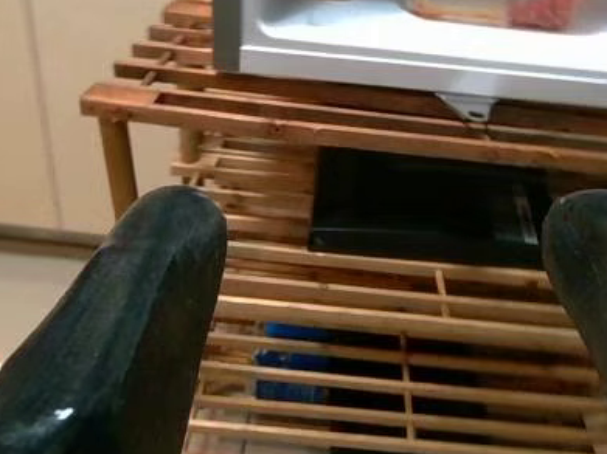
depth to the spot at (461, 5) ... 53 cm
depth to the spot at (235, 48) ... 49 cm
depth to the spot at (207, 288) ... 9 cm
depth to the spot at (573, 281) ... 9 cm
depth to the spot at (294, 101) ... 49 cm
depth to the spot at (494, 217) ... 61 cm
